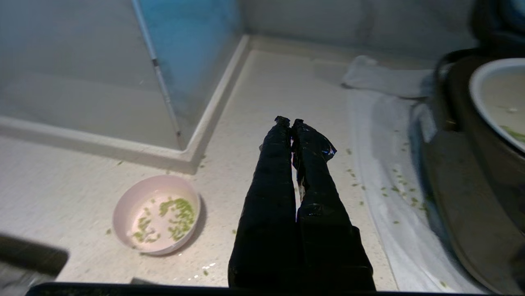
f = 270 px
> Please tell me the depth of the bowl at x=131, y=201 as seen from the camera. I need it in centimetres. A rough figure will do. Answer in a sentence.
Looking through the camera, the bowl at x=131, y=201 is about 40 cm away.
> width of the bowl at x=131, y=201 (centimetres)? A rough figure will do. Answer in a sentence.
Edge to edge, the bowl at x=131, y=201 spans 12 cm.
